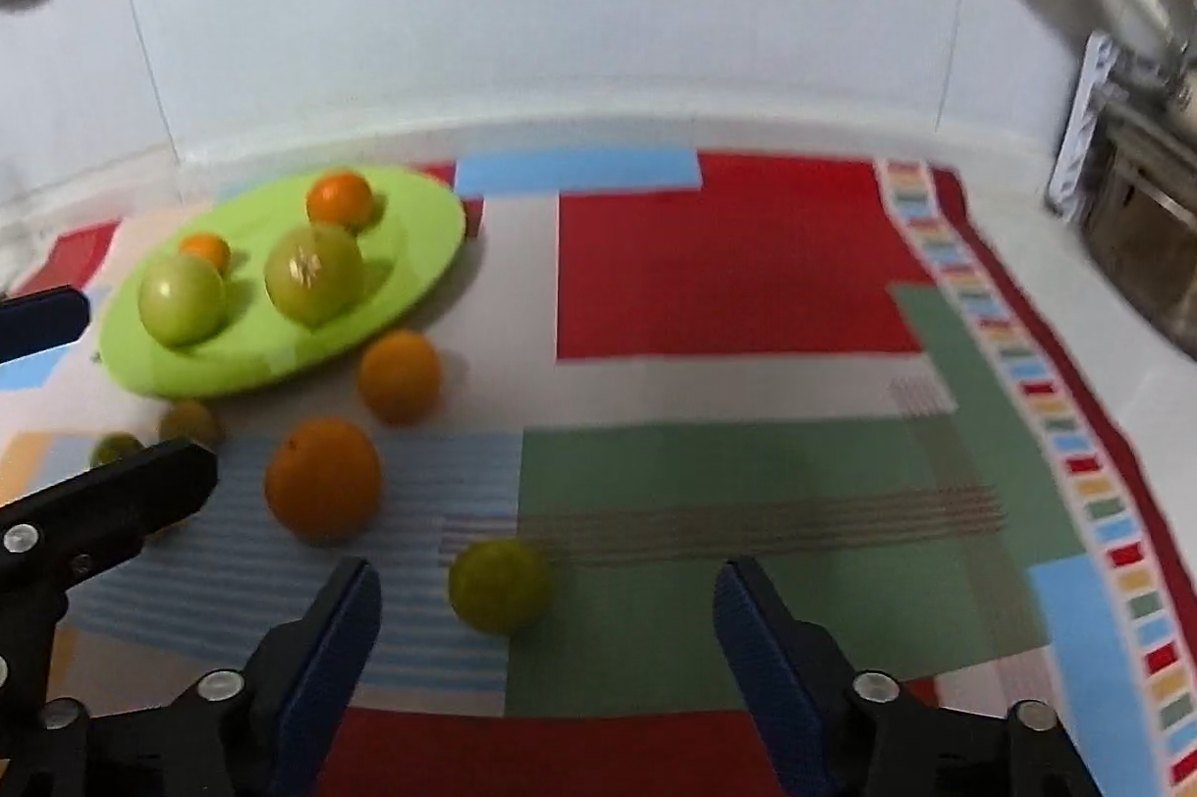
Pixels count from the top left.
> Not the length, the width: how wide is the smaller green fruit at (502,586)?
3.0 centimeters, roughly.
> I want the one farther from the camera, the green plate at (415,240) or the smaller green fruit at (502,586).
The green plate sits farther back.
